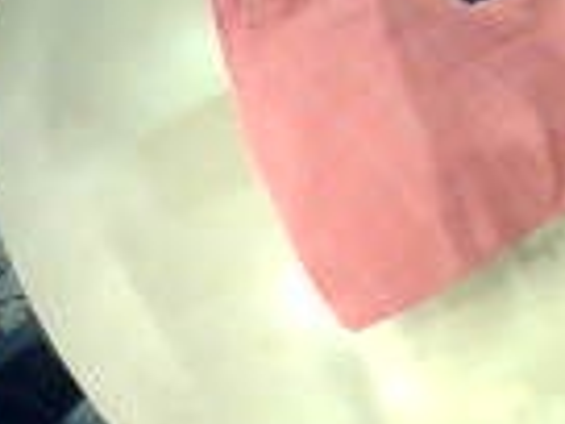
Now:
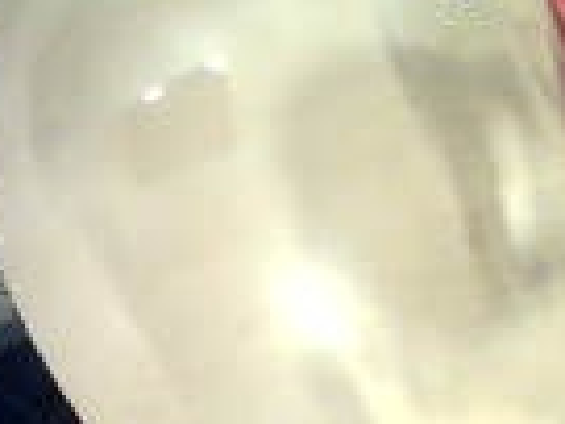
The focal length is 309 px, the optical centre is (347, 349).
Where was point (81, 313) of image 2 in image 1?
[96, 314]
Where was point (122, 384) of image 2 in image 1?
[139, 381]
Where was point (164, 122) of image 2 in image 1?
[171, 124]
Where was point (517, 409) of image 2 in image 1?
[526, 405]
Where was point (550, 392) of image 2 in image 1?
[559, 389]
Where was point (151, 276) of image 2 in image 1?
[165, 277]
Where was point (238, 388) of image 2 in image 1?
[253, 385]
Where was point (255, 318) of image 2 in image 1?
[269, 317]
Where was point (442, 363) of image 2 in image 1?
[452, 361]
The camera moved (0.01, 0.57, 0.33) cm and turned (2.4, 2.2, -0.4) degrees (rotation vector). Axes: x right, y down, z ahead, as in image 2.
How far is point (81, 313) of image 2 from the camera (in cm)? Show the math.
In image 1: (96, 314)
Lens distortion: too large to triangulate
Depth ~ 17.2 cm
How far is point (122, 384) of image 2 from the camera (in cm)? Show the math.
In image 1: (139, 381)
Lens distortion: too large to triangulate
Depth ~ 19.3 cm
